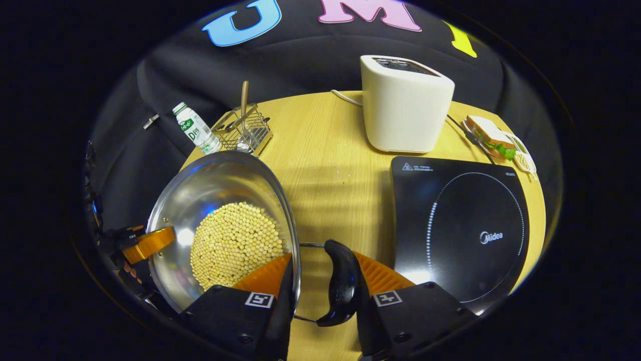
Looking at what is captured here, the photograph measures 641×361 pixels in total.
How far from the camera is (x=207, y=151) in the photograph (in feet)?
1.136

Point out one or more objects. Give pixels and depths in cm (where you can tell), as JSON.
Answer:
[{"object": "cream toaster", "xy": [405, 103], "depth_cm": 16.5}, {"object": "pot", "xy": [220, 200], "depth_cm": 21.0}, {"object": "sandwich", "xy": [493, 135]}, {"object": "black induction cooktop", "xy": [460, 225]}]

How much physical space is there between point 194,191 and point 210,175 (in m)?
0.049

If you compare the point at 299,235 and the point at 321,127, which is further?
the point at 321,127

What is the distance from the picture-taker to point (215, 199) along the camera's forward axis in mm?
208

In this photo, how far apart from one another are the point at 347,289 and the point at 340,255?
0.033 meters

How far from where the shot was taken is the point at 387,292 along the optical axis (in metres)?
0.062

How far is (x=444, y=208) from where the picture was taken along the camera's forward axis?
0.148 meters

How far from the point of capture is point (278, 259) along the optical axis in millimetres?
121

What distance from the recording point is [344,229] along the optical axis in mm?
211

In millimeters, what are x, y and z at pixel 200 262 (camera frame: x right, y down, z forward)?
(-181, 133, 163)

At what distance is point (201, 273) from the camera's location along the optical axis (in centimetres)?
15.1

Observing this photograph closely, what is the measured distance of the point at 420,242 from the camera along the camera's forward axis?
13.8cm

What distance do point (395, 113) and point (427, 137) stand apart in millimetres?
76

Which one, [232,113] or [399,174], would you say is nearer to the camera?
[399,174]

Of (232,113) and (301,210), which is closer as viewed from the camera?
(301,210)

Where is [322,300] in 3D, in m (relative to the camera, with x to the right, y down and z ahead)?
(0.001, 0.167, 0.156)

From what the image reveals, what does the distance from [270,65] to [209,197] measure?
607 millimetres
